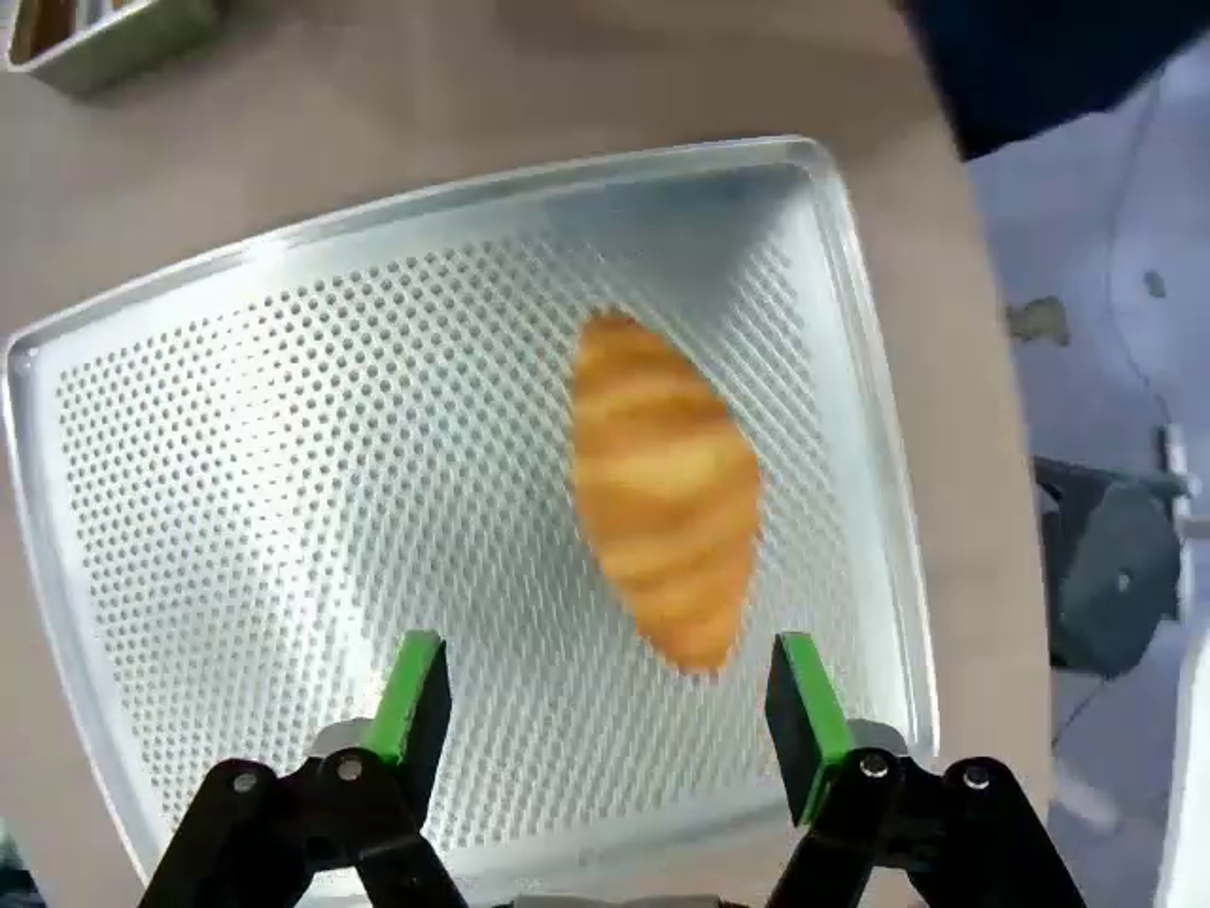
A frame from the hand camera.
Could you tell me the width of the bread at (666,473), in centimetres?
I'd say 6.6 centimetres.

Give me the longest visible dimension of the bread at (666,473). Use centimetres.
Roughly 12.1 centimetres at its longest.

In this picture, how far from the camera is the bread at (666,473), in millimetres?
Close to 230 millimetres.

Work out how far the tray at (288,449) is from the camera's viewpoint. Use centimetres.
I'd say 26.5 centimetres.

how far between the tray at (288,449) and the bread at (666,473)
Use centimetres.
About 15.7 centimetres apart.

